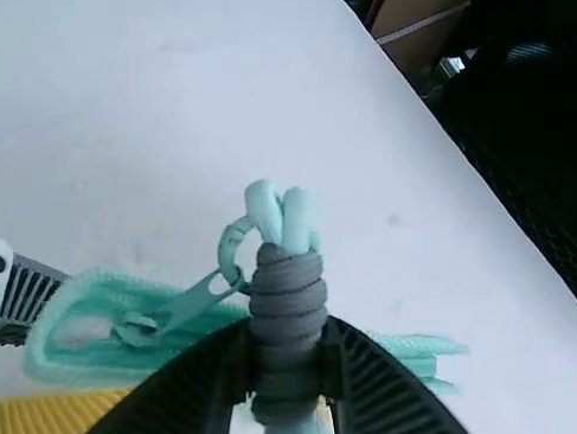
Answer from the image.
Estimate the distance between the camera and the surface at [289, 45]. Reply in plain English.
From the lens, the surface at [289, 45] is about 47.0 cm away.
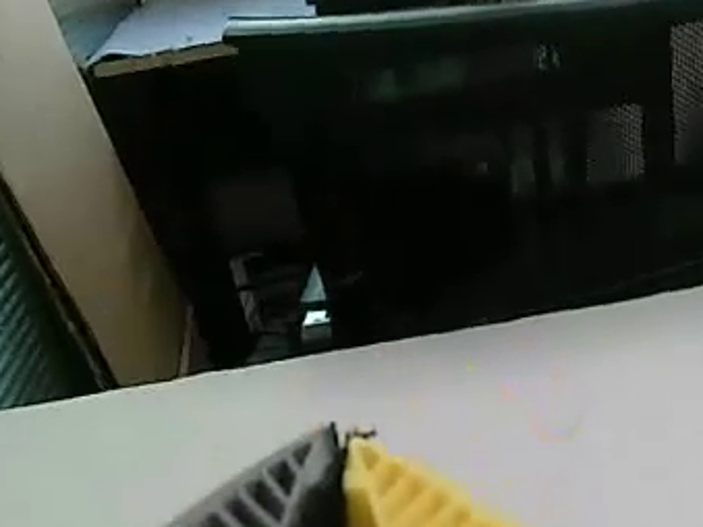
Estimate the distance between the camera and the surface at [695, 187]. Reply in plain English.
From the lens, the surface at [695, 187] is about 68.0 cm away.
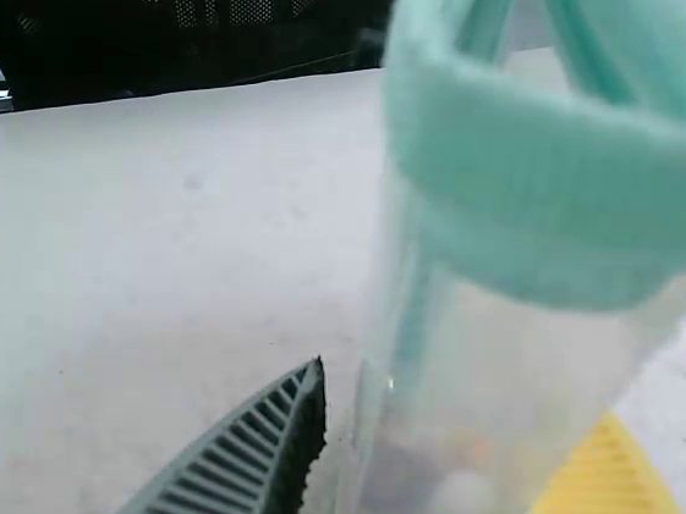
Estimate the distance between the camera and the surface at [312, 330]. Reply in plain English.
From the lens, the surface at [312, 330] is about 29.4 cm away.
